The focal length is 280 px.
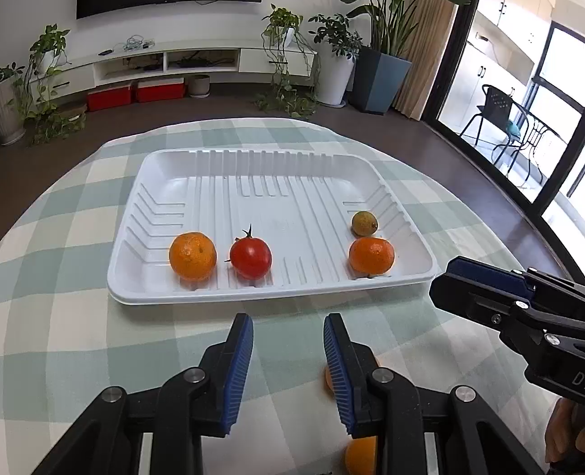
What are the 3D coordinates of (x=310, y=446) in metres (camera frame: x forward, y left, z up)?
(0.144, -0.013, -0.134)

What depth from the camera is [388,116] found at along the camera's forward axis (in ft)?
7.60

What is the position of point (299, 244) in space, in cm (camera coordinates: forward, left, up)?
(26.9, -0.7, -0.7)

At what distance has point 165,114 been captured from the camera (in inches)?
62.85

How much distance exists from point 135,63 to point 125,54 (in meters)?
0.26

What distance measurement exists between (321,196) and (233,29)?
209.4cm

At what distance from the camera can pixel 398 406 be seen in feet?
0.21

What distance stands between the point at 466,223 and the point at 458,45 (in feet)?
8.88

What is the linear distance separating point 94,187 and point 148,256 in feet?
0.49

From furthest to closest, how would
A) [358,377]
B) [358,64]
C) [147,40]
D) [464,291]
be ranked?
[358,64] > [147,40] > [464,291] > [358,377]

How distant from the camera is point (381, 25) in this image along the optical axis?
69.41 inches

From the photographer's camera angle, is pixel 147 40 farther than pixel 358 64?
No

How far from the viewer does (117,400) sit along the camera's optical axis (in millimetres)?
58

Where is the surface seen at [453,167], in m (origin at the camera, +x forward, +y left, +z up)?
(1.871, -1.246, 0.559)

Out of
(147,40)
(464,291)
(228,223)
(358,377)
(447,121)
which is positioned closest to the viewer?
(358,377)

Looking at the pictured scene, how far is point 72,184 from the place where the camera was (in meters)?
0.28

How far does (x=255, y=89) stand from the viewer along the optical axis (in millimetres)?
2093

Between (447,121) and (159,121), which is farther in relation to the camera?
(447,121)

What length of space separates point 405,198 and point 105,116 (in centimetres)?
203.5

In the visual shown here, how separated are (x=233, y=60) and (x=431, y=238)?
2.11 m

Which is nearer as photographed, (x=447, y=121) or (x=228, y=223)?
(x=228, y=223)

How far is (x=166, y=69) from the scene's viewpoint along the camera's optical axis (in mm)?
1567

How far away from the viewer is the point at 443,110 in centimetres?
235.0
